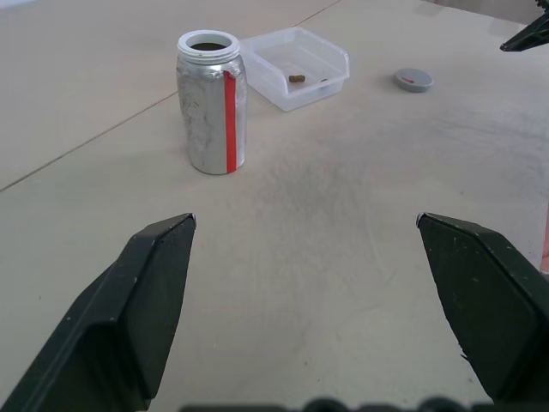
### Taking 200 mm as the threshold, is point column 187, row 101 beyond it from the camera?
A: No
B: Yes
B

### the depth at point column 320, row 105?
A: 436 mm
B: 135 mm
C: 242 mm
A

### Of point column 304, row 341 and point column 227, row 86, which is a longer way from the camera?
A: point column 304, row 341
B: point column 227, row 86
B

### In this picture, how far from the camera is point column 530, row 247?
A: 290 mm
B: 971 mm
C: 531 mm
A

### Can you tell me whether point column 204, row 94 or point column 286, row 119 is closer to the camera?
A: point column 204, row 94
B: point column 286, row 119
A

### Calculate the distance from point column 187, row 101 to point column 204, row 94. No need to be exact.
19 mm

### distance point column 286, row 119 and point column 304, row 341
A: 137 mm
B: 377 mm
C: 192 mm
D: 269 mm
D

